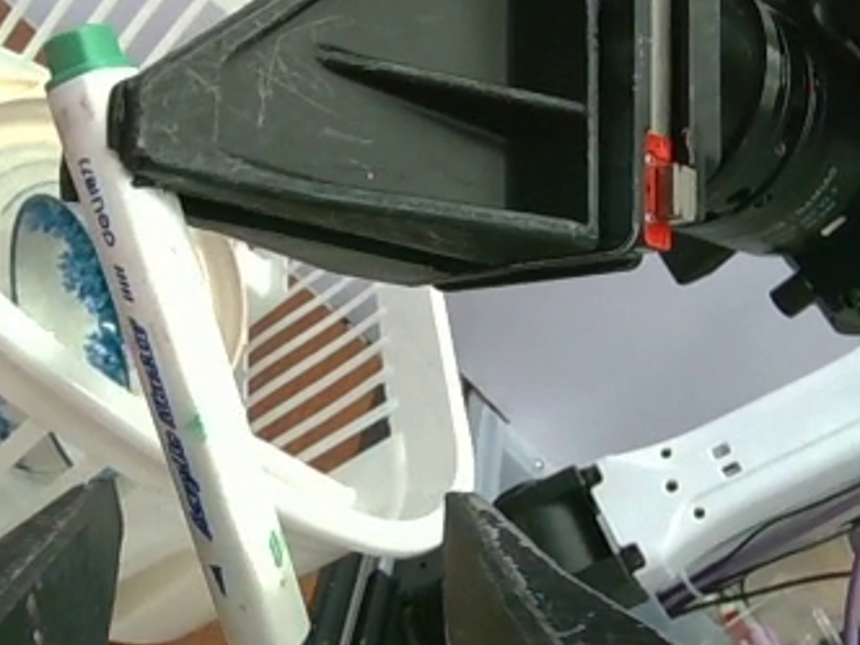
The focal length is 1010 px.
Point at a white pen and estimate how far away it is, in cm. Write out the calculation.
Position in the image: (174, 345)
Edges: (150, 410), (234, 383)
Size in pixels = √((234 - 150)² + (410 - 383)²) = 88 px
Physical size ≈ 1.3 cm
Depth = focal length × physical size / size in pixels = 1010 × 1.3 / 88 = 14.9 cm
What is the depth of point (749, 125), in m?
0.212
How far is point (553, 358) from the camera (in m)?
0.830
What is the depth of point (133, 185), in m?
0.136
